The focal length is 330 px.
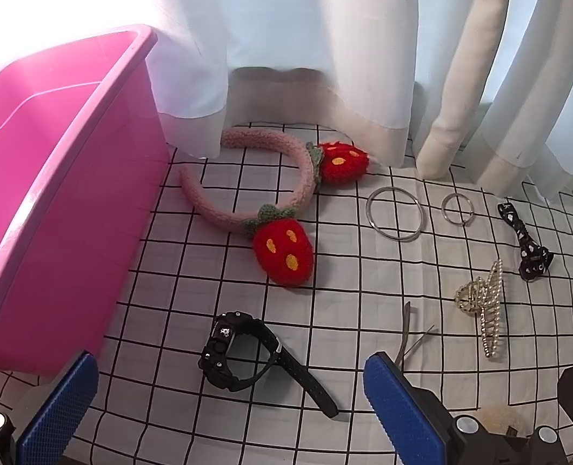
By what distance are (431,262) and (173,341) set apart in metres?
0.286

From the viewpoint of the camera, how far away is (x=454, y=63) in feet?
0.883

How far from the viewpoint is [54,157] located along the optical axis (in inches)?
6.41

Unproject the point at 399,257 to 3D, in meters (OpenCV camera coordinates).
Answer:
(0.124, 0.026, 0.348)

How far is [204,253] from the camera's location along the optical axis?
0.345m

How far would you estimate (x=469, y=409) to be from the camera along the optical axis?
0.266 metres

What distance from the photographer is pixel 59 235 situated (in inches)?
7.51

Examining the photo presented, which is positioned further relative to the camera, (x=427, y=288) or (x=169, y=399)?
(x=427, y=288)

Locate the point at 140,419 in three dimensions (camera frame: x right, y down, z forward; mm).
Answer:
(-132, 176, 253)

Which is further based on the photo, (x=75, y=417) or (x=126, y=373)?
(x=126, y=373)

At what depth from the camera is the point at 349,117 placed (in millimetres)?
385

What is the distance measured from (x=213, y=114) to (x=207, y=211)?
11.8cm

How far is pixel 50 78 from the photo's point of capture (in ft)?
0.965

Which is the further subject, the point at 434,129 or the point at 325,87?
the point at 325,87

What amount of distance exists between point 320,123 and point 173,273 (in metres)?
0.281

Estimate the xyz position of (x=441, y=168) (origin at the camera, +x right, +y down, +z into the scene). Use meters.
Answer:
(0.198, -0.083, 0.383)

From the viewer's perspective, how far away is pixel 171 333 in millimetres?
299

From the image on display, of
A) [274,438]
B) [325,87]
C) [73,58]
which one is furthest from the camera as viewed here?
[325,87]

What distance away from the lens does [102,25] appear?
0.264m

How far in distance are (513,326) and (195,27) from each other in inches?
18.02

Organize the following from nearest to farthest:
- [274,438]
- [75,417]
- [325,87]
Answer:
[75,417], [274,438], [325,87]

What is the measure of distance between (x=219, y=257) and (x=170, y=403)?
0.158m

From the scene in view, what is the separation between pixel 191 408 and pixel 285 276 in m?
0.152
